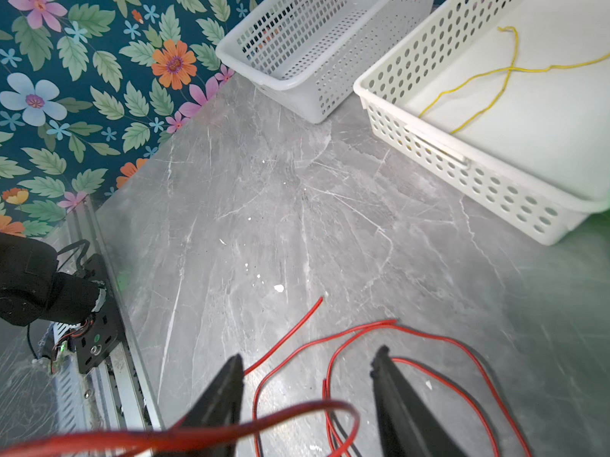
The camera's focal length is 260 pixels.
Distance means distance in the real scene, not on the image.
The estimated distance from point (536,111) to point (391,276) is 25 centimeters.
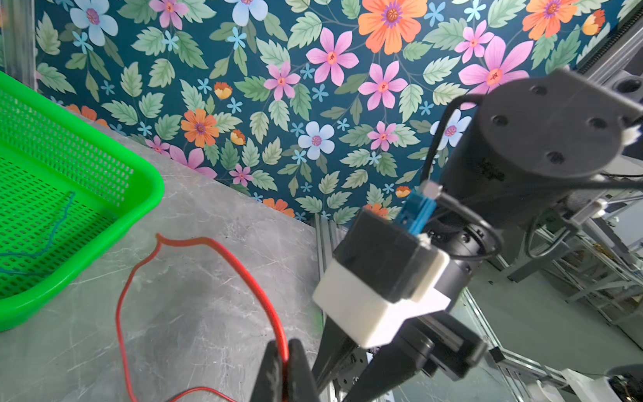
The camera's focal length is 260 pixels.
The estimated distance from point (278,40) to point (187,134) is 29 centimeters.
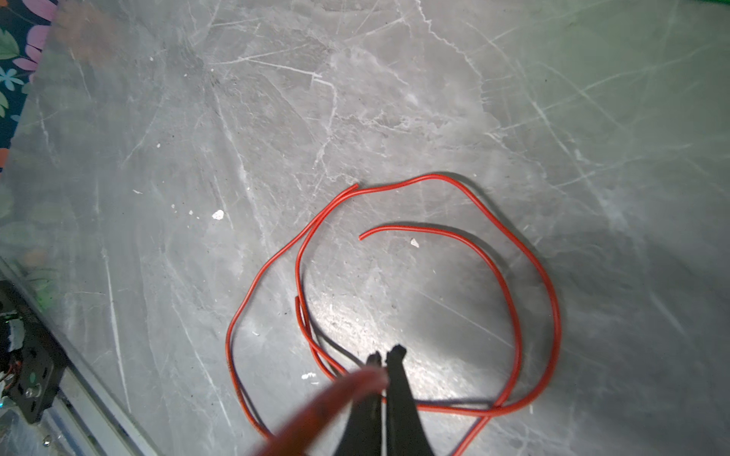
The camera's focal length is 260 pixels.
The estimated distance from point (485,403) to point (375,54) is 22 centimeters.
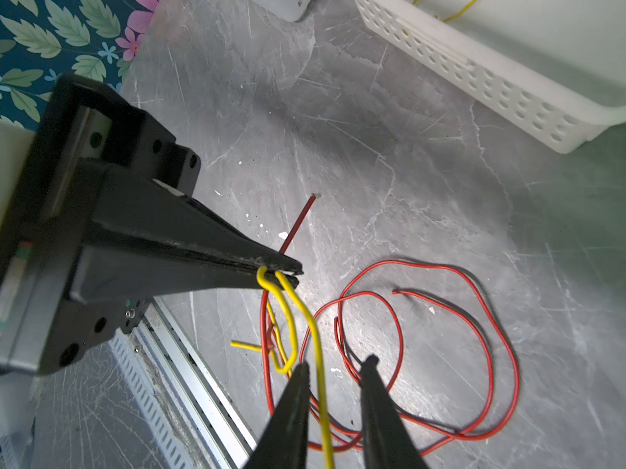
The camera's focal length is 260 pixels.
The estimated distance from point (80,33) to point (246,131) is 43 centimeters.
